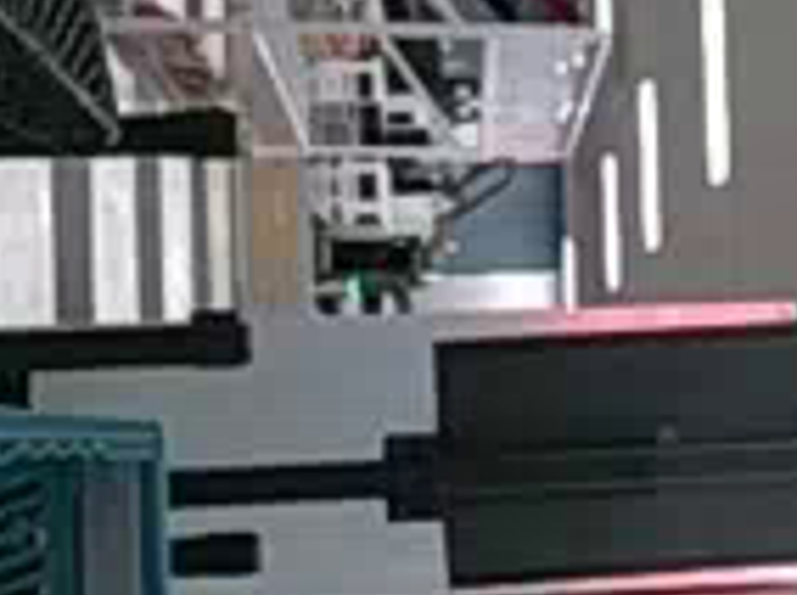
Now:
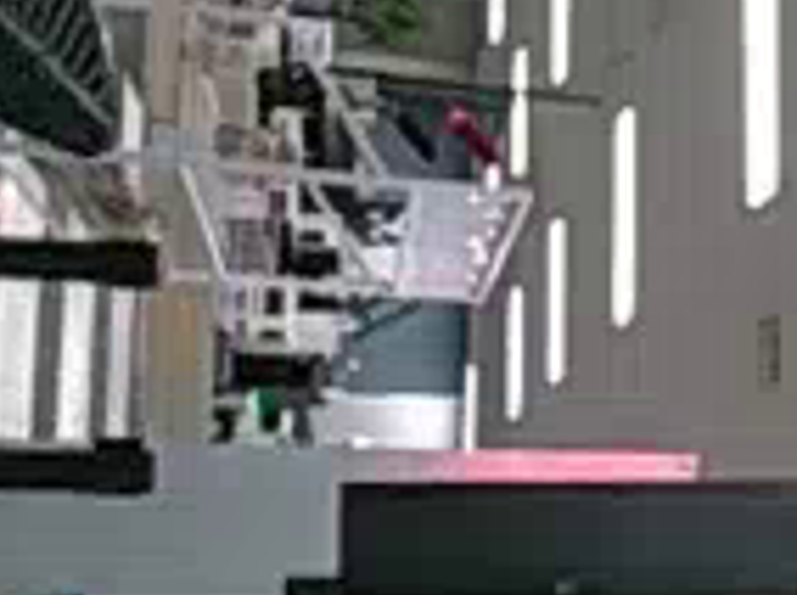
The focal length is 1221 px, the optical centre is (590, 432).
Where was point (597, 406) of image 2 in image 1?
[696, 269]
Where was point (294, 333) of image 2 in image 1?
[390, 217]
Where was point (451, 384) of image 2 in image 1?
[549, 260]
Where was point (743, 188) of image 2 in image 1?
out of view
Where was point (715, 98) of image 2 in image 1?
out of view
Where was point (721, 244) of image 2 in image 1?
out of view
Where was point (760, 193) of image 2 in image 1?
out of view
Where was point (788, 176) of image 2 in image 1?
out of view
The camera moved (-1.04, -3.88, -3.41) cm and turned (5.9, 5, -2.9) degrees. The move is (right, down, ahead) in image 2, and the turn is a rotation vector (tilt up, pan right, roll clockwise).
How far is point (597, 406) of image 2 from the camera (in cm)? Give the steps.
Match in image 1: (696, 269)
Lens distortion: small
With the camera's turn undone = (696, 269) rotated by (-5.9, -5, 2.9) degrees = (594, 399)
Shift in y = 399 - 406 = -7 px, too small to triangulate
Estimated depth: about 664.0 cm
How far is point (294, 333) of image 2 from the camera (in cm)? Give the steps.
Match in image 1: (390, 217)
Lens distortion: small
With the camera's turn undone = (390, 217) rotated by (-5.9, -5, 2.9) degrees = (290, 330)
Shift in x = 290 - 294 = -4 px, too small to triangulate
Estimated depth: about 647.8 cm
